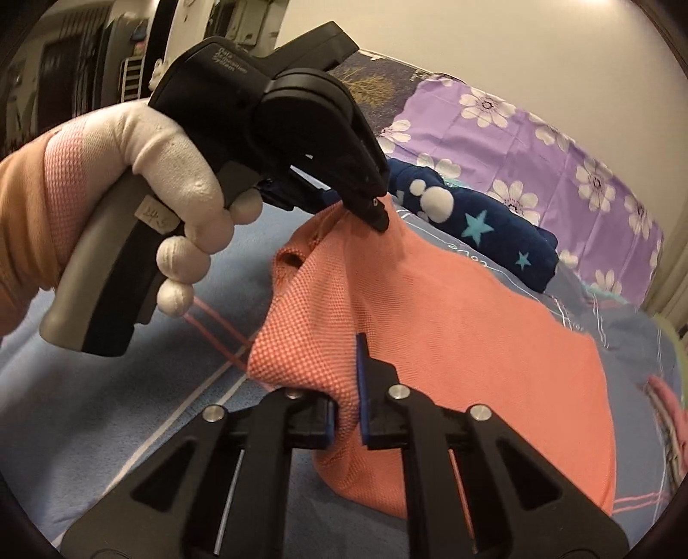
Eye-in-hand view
Give an estimate of the distance between point x=361, y=99 and point x=445, y=484. [cm]
Answer:
126.6
Tell me whether point x=157, y=280 is closer to the camera than point x=376, y=127.
Answer:
yes
What is the distance between the camera and point x=201, y=328, in cm?
Answer:
15.1
If I'm looking through this camera, how far away is point x=445, y=484, in cm?
Answer:
4.2
Nearer to camera: point x=452, y=153, or point x=134, y=159?
Answer:
point x=134, y=159
For this image, determine the depth of point x=361, y=99. [cm]
Answer:
100.1
what's the real distance point x=134, y=159 to point x=157, y=280
[cm]
Answer:
4.5
